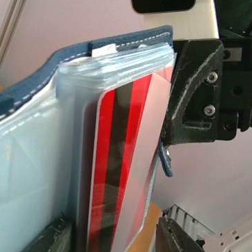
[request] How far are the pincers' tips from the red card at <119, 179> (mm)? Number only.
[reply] 19
